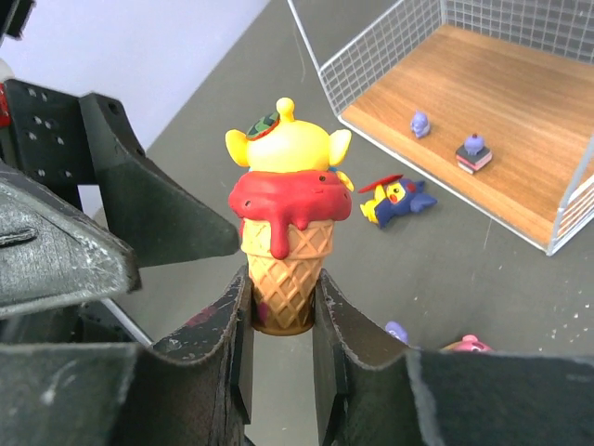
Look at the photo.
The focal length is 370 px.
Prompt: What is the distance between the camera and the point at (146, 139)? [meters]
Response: 0.696 m

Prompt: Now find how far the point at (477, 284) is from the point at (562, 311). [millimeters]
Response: 64 mm

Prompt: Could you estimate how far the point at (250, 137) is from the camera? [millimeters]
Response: 113 mm

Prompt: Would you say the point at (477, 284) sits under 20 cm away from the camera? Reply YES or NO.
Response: NO

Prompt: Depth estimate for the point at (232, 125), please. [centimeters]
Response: 59.2 cm

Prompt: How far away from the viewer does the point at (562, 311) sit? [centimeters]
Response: 28.6 cm

